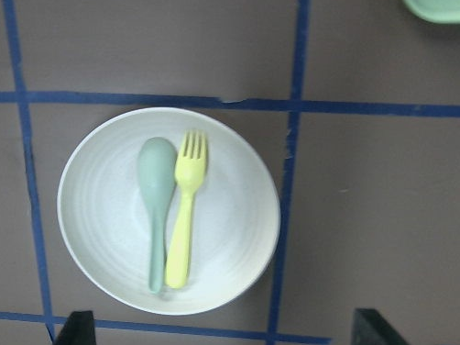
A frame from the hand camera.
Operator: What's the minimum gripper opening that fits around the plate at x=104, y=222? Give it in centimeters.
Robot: 20.0cm
